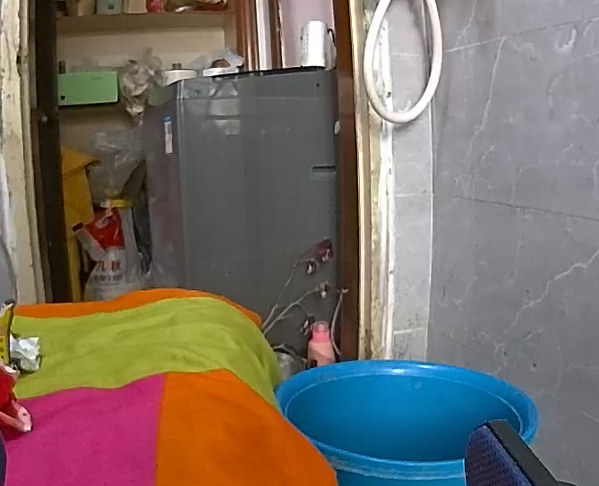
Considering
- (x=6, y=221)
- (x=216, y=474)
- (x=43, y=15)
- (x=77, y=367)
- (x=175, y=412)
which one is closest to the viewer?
(x=216, y=474)

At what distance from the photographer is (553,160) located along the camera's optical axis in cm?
80.7

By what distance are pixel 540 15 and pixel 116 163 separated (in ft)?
5.047

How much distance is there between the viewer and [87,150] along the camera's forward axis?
1.920 meters

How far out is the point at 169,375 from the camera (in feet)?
1.183

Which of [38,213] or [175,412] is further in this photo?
[38,213]

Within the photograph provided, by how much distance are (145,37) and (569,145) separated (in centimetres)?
187.5

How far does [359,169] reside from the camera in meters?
1.158

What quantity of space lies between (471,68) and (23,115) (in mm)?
838

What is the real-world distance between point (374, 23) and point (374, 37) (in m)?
0.026

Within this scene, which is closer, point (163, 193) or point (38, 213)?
point (38, 213)

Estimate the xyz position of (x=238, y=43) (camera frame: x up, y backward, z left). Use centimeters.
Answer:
(84.2, -220.7, 24.0)

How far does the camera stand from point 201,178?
137.4cm

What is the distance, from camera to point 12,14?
2.754 ft

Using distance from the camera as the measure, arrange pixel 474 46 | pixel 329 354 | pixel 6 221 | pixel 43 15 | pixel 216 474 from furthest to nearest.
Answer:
pixel 43 15
pixel 329 354
pixel 474 46
pixel 6 221
pixel 216 474

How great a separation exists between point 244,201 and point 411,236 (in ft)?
1.539

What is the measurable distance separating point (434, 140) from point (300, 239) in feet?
1.654

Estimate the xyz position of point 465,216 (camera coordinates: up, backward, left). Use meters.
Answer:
(0.054, -1.052, -0.327)

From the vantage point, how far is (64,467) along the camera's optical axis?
0.259m

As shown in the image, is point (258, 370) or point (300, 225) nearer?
point (258, 370)

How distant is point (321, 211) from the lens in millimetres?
1501

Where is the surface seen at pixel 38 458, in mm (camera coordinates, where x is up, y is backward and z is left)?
(-121, -265, 143)

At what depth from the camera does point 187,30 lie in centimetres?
221.1
